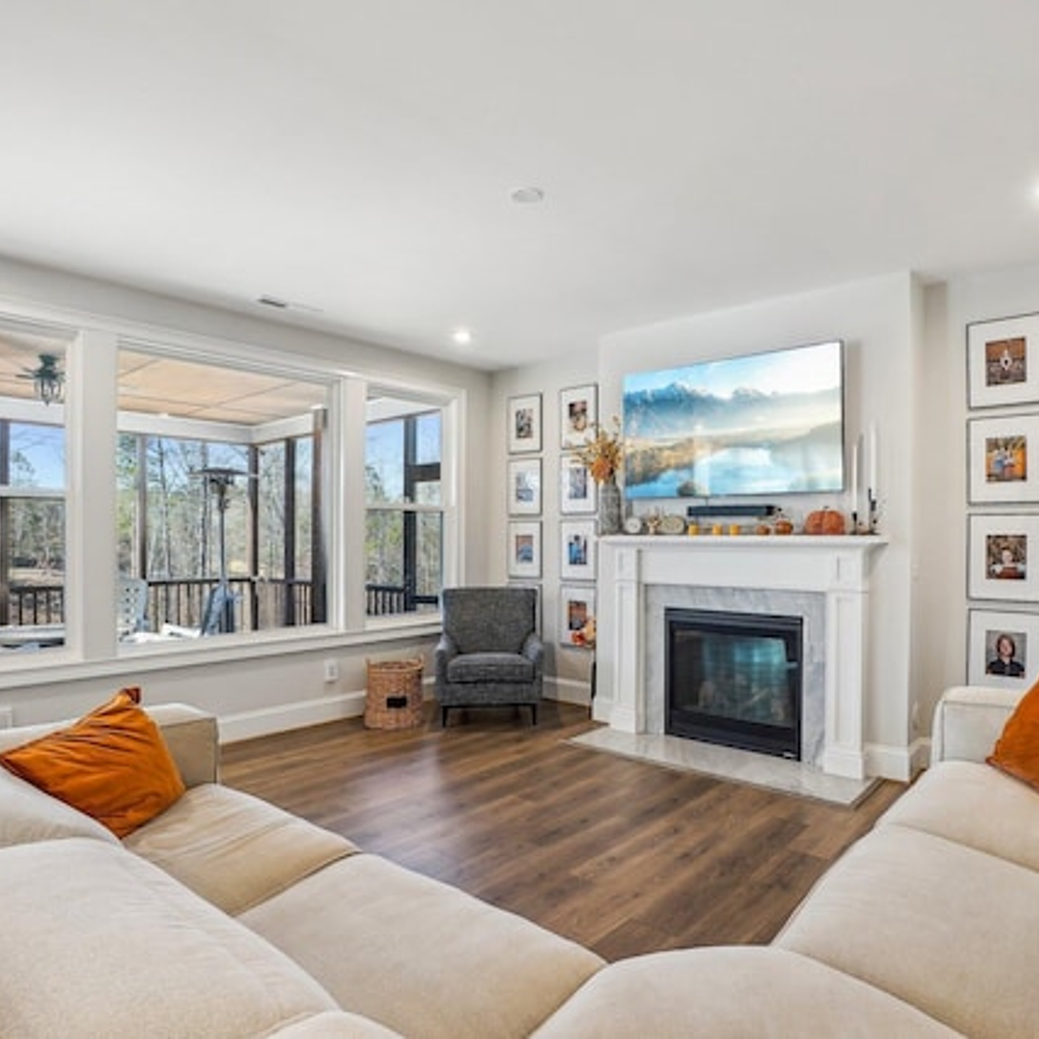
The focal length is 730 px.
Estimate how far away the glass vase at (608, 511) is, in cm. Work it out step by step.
Edge pixels: (610, 481), (610, 535)
True size: about 35.2 cm
Size in the image = 535 - 481 = 54 px
Depth = focal length * true size / size in the image = 730 * 35.2 / 54 = 475.9 cm
